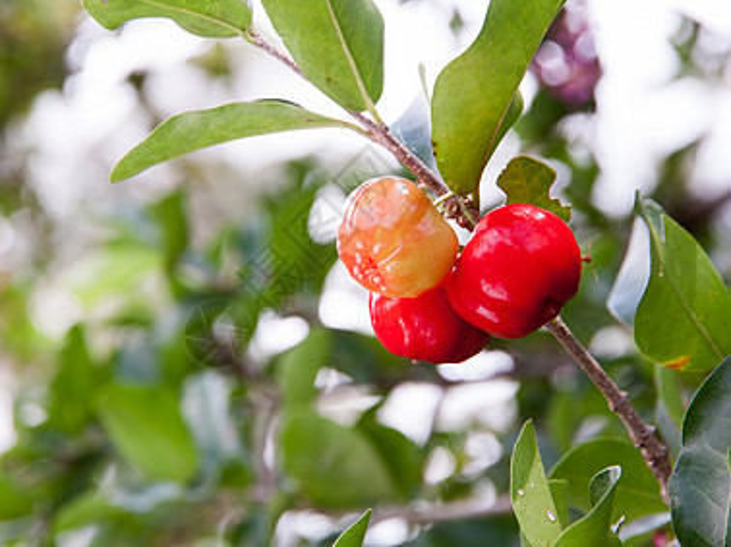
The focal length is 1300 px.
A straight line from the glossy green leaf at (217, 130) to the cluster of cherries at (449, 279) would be 2 in long.
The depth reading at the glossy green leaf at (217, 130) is 8 in.
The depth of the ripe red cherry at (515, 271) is 8 in.
